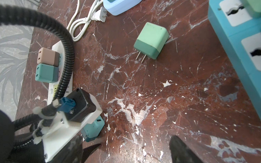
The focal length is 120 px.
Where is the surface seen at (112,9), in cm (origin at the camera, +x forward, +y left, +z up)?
(24.2, 4.0, 14.8)

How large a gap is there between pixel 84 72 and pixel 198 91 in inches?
10.21

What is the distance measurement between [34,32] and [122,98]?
2.119ft

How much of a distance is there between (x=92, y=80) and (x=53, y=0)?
0.460 m

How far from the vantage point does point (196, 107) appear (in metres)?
0.167

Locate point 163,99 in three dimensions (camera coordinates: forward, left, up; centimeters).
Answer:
(19.1, -5.3, -2.7)

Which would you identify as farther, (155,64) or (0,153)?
(155,64)

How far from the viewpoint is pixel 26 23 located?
66mm

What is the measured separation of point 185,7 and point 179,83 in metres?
0.117

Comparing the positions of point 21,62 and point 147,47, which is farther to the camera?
point 21,62

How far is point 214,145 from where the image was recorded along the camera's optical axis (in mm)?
153

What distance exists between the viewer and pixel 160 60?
200 millimetres

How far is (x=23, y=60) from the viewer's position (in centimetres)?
61.4

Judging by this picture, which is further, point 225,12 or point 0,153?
point 225,12

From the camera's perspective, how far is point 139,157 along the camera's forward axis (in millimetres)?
201

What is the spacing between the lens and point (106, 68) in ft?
0.870

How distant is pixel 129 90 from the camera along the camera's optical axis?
226mm
